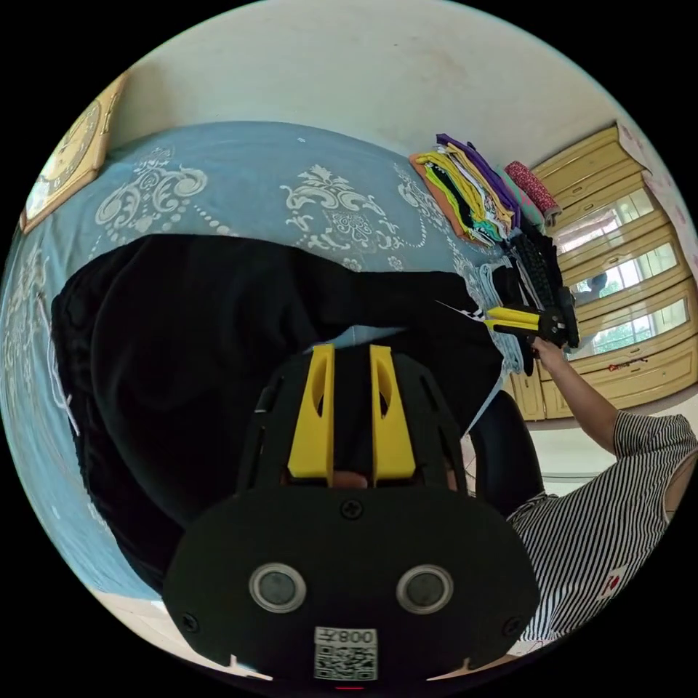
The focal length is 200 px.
Would the spot at (341, 190) be more than 20 centimetres from the camera in this shot?
Answer: yes
Find the depth of the spot at (332, 317). Measure in centimetres.
Answer: About 28.9 centimetres from the camera.
What's the depth to the spot at (237, 320), in centimetres?
Answer: Maybe 22.6 centimetres.
What depth would a depth sensor at the camera report for the spot at (192, 496), in centimetres?
Answer: Maybe 14.7 centimetres.
checking depth order, the spot at (250, 311) or the spot at (421, 339) nearer the camera?
Answer: The spot at (250, 311), I think.
Range to the spot at (499, 268), in centimetres?
Answer: About 54.3 centimetres.
What distance separates the spot at (332, 317) from the spot at (192, 496), in centimetres?
Answer: I get 29.1 centimetres.
